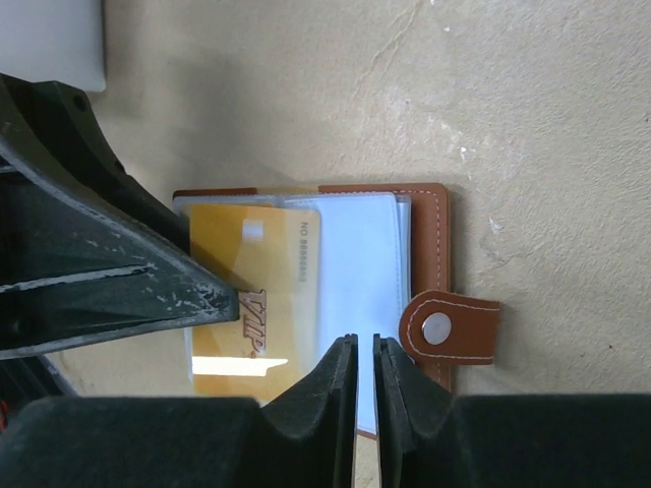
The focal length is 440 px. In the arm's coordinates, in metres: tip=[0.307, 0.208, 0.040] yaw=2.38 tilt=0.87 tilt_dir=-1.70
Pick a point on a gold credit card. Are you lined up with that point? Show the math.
Gold credit card: at (254, 243)
Where the gripper would land if lowered vertically: (397, 314)
Error right in the image ~ -0.062 m
Error up in the image ~ 0.023 m
Image right, in the arm's axes = (cos(yaw), sin(yaw)) = (cos(2.38), sin(2.38)) = (-0.724, 0.690)
Image up, in the arm's axes = (-sin(yaw), cos(yaw)) = (-0.690, -0.724)
Move = error right * image right + error up * image up = -0.062 * (-0.724, 0.690) + 0.023 * (-0.690, -0.724) = (0.029, -0.059) m
New position = tip + move = (0.307, 0.208) + (0.029, -0.059) = (0.336, 0.149) m
Length of the move = sqrt(0.029**2 + (-0.059)**2) = 0.066 m
Lined up (within 0.02 m)? 0.066 >= 0.02, so no
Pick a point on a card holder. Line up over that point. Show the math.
Card holder: at (449, 320)
Where the gripper would land if lowered vertically: (397, 314)
Error right in the image ~ 0.026 m
Error up in the image ~ 0.004 m
Image right, in the arm's axes = (cos(yaw), sin(yaw)) = (cos(2.38), sin(2.38)) = (-0.724, 0.690)
Image up, in the arm's axes = (-sin(yaw), cos(yaw)) = (-0.690, -0.724)
Move = error right * image right + error up * image up = 0.026 * (-0.724, 0.690) + 0.004 * (-0.690, -0.724) = (-0.022, 0.015) m
New position = tip + move = (0.307, 0.208) + (-0.022, 0.015) = (0.285, 0.223) m
Length of the move = sqrt((-0.022)**2 + 0.015**2) = 0.027 m
Lined up before moving (within 0.02 m)? 0.027 >= 0.02, so no
